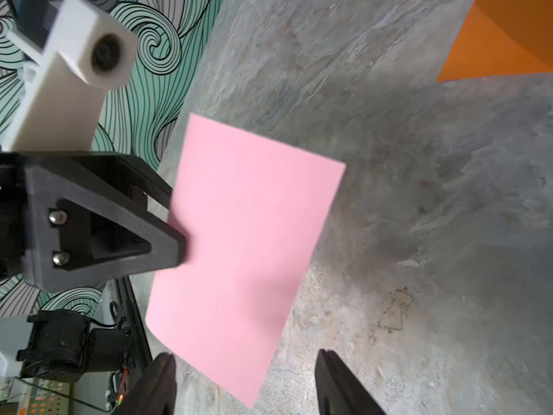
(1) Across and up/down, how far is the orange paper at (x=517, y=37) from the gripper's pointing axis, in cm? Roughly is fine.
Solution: It's 16 cm right and 11 cm up in the gripper's frame.
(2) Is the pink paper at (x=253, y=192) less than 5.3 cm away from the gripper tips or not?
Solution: no
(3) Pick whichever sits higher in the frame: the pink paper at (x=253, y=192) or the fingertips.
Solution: In the frame, the pink paper at (x=253, y=192) appears higher than the fingertips.
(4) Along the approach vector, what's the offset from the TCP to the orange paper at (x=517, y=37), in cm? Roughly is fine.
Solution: About 12 cm, forward only.
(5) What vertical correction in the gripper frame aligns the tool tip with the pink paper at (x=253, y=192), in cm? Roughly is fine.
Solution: The TCP, moving up or down in gripper coordinates to center on the pink paper at (x=253, y=192), needs to go 5 cm up.
